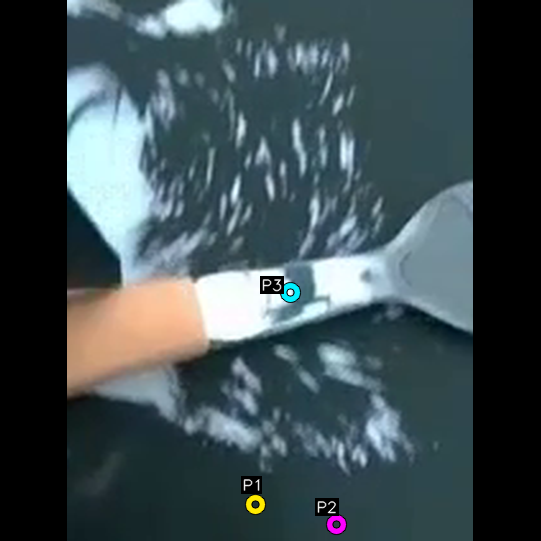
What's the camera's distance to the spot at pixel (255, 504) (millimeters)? 100
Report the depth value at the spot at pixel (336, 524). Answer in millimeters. 99
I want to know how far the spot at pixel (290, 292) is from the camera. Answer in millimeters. 107
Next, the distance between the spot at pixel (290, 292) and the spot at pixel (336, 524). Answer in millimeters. 30
